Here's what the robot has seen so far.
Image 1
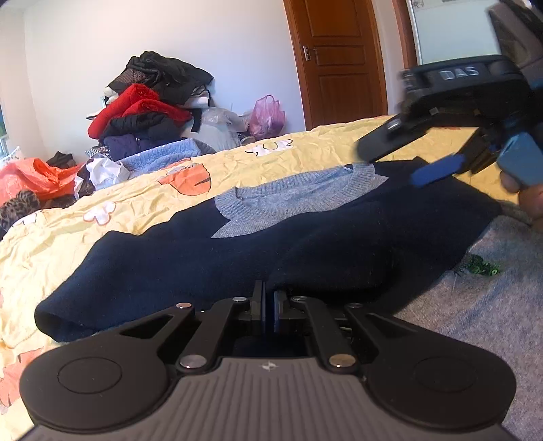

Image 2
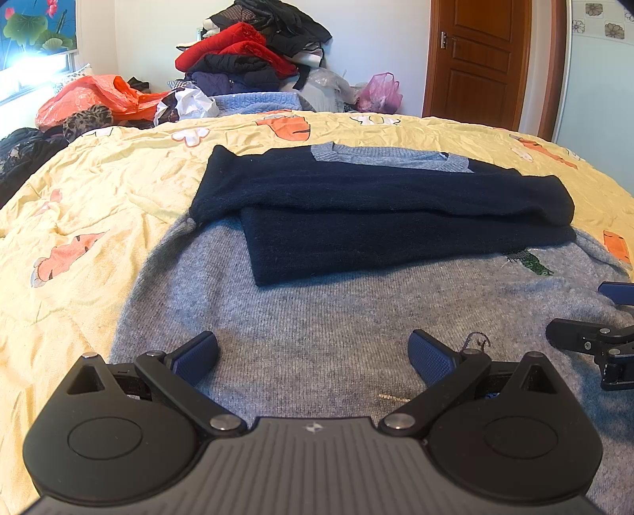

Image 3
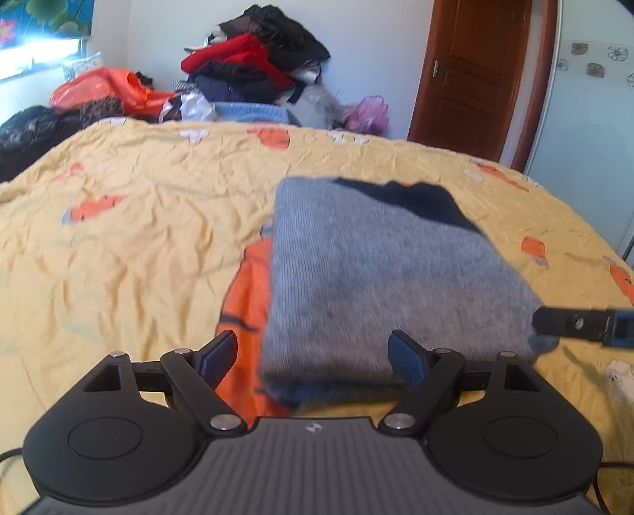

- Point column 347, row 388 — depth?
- 0.5 ft.
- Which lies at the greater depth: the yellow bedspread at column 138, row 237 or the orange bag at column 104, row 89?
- The orange bag.
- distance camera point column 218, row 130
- 2.0 ft.
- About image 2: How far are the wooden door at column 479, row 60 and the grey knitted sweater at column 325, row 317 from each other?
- 8.4 ft.
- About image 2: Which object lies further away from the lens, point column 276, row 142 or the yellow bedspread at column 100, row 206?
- Point column 276, row 142.
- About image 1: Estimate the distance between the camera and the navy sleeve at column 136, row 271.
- 0.6 ft.
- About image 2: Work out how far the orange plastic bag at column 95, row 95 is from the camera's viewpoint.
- 2.0 ft.
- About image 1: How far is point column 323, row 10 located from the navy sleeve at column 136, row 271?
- 8.4 ft.
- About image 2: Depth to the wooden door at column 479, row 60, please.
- 5.4 ft.
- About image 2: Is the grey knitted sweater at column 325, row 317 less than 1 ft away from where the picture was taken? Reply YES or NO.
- YES.
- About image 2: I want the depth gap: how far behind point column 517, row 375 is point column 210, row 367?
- 0.2 ft.
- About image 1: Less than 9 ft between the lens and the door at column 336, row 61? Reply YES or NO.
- YES.
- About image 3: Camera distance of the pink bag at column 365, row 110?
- 6.2 ft.
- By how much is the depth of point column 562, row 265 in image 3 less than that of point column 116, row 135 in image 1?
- 3.2 ft.
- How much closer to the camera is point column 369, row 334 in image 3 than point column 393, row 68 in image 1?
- 5.7 ft.
